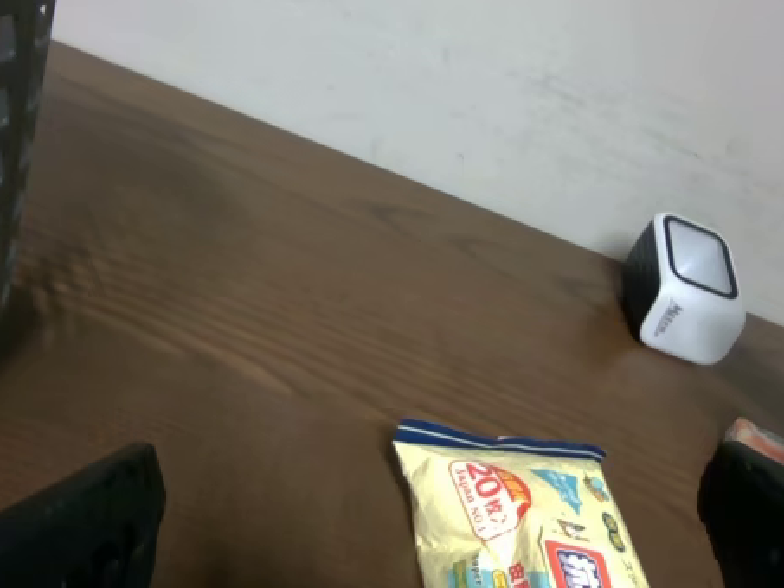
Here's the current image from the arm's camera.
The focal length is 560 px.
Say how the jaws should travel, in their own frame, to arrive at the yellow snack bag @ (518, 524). right: 4.3 centimetres, down: 13.9 centimetres, forward: 10.7 centimetres
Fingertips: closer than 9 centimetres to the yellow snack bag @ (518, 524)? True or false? false
